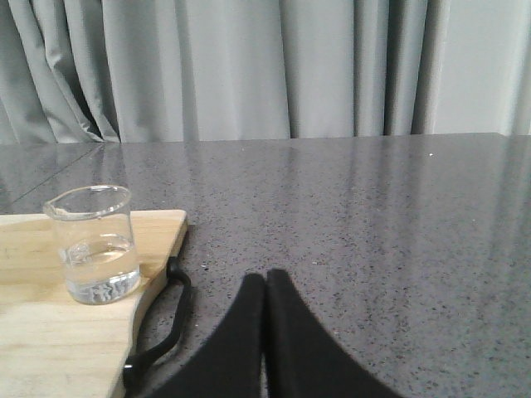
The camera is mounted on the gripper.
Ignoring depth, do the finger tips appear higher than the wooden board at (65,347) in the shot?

yes

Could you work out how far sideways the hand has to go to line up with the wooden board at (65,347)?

10.6 cm to the left

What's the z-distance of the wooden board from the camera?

21.5 cm

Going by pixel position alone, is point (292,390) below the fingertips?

yes

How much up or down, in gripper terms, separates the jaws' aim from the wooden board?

8.2 cm down

